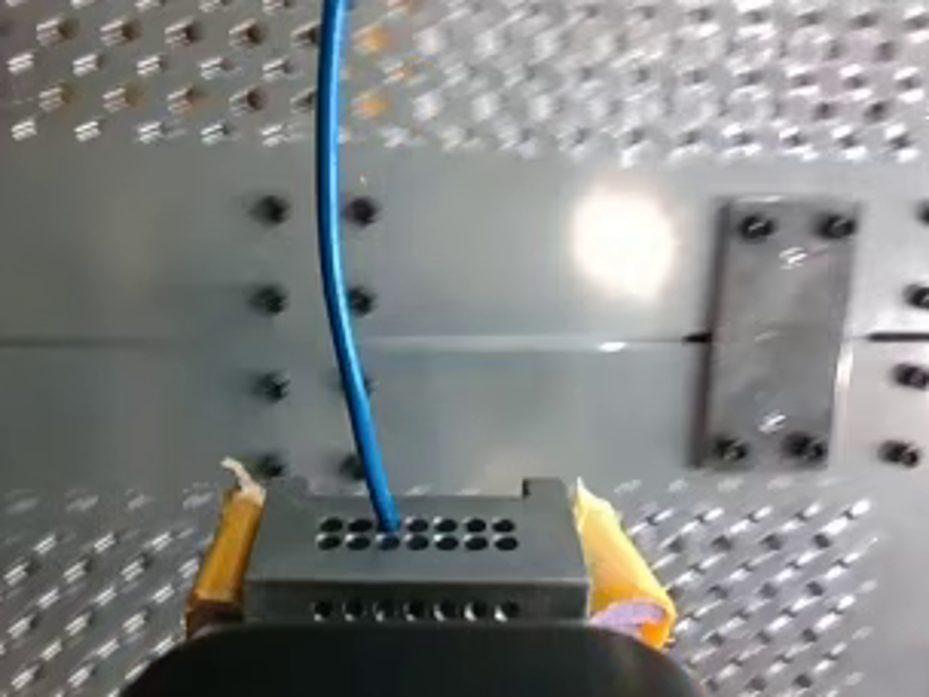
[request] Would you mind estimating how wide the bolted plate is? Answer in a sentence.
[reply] I'd put it at 0.051 meters.
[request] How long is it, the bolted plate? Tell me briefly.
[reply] Estimated 0.098 meters.
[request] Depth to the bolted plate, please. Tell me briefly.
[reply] Somewhere near 0.337 meters.
